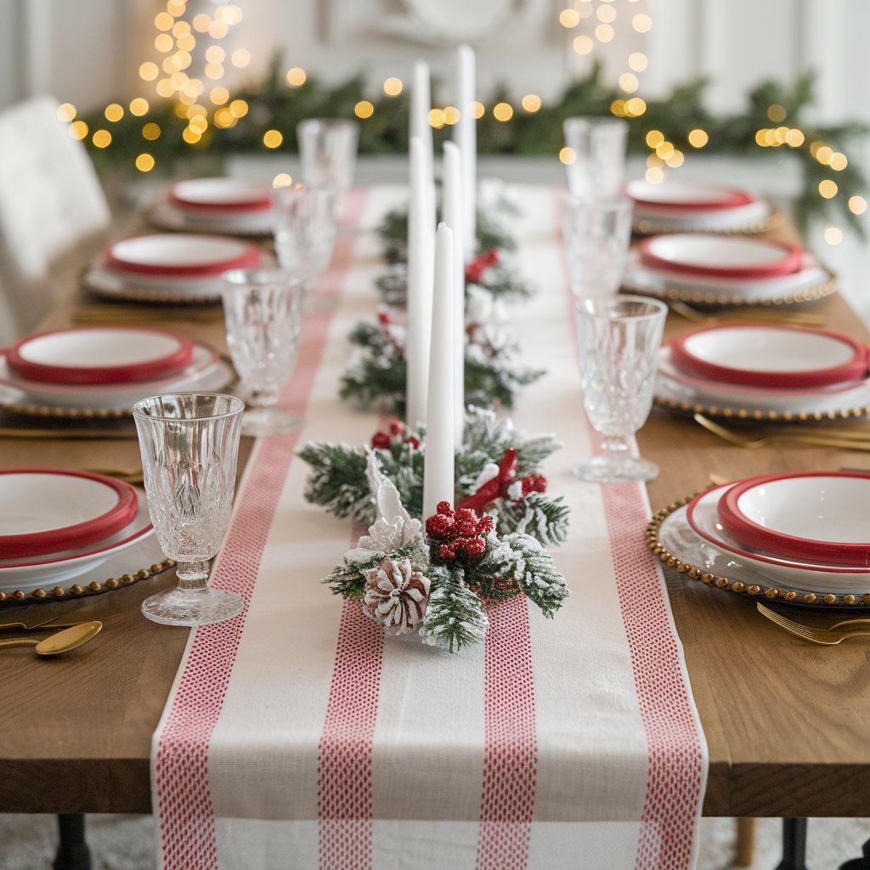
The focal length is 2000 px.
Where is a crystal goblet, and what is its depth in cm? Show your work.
Pixel: (190, 496)
Endpoints: (187, 393), (192, 624)
Apparent size = sqrt((192 - 187)^2 + (624 - 393)^2) = 231 px
Physical size: about 19.2 cm
Depth = focal length * physical size / apparent size = 2000 * 19.2 / 231 = 166.2 cm
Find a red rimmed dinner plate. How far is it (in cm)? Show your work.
Pixel: (100, 356)
Endpoints: (6, 358), (192, 353)
Apparent size = sqrt((192 - 6)^2 + (358 - 353)^2) = 186 px
Physical size: about 21.5 cm
Depth = focal length * physical size / apparent size = 2000 * 21.5 / 186 = 231.2 cm
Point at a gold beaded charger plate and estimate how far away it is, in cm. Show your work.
Pixel: (731, 288)
Endpoints: (622, 285), (836, 288)
Apparent size = sqrt((836 - 622)^2 + (288 - 285)^2) = 214 px
Physical size: about 28.2 cm
Depth = focal length * physical size / apparent size = 2000 * 28.2 / 214 = 263.6 cm
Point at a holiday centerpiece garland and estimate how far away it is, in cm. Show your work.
Pixel: (450, 538)
Endpoints: (307, 499), (560, 540)
Apparent size = sqrt((560 - 307)^2 + (540 - 499)^2) = 256 px
Physical size: about 21.3 cm
Depth = focal length * physical size / apparent size = 2000 * 21.3 / 256 = 166.4 cm
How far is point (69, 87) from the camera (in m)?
4.612
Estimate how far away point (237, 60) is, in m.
4.557
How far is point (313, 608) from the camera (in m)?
1.702
